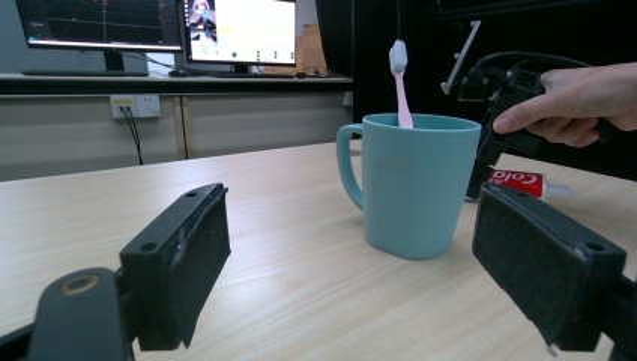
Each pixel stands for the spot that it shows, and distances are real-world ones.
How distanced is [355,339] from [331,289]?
0.043 meters

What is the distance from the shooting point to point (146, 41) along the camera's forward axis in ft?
5.089

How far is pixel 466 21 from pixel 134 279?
1532 millimetres

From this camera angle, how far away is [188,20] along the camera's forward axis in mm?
1600

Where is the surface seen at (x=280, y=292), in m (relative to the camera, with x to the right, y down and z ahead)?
(-0.025, 0.072, 0.210)

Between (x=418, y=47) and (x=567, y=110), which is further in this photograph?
(x=418, y=47)

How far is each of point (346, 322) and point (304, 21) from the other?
2940mm

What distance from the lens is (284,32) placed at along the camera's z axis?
181.6 centimetres

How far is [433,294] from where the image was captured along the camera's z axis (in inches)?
8.30

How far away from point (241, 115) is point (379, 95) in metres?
0.655

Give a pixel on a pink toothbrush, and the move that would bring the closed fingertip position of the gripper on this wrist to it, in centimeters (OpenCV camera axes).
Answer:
(401, 83), offset (6.5, -9.5, 17.9)

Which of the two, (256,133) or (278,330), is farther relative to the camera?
(256,133)

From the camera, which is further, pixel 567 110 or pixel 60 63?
pixel 60 63

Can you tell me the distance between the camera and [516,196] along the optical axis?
87 mm

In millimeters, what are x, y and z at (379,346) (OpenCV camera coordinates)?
(32, 87, 170)

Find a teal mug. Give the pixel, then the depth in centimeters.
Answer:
[409,187], 22.6 centimeters

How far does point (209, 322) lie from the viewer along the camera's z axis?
184 millimetres

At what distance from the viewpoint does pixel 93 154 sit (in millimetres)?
1237

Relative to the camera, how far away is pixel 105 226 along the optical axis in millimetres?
290
